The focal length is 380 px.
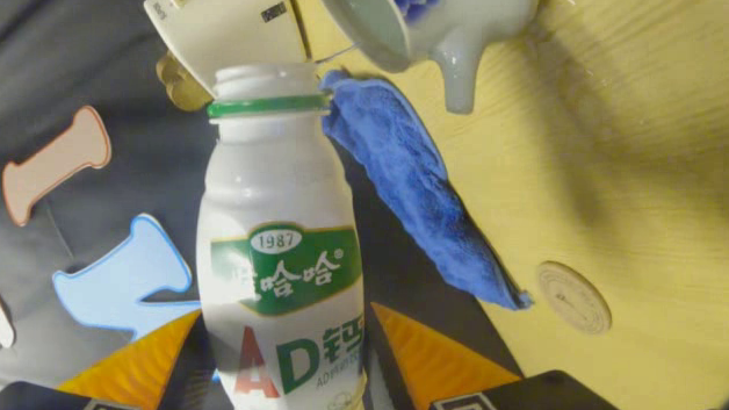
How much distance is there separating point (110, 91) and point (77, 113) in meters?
0.087

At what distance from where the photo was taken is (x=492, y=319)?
545 mm

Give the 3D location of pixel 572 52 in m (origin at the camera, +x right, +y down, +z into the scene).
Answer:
(0.113, -0.079, 0.152)

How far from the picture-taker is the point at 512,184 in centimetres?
29.5

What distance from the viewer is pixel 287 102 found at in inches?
3.83

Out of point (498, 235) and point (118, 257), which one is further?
point (118, 257)

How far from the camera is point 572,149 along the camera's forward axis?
8.17 inches

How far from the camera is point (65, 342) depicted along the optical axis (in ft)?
1.558

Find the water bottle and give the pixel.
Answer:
[283, 272]

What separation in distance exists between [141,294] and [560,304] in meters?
0.574

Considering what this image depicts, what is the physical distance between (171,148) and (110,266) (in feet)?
0.817

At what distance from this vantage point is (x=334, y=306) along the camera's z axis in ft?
0.359

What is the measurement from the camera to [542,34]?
160 millimetres

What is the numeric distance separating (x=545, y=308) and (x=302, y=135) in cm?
39.3

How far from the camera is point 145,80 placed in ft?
1.665

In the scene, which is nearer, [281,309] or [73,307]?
[281,309]

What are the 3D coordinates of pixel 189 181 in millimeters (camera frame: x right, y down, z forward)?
(-260, -34, 505)

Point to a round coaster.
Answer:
(574, 297)
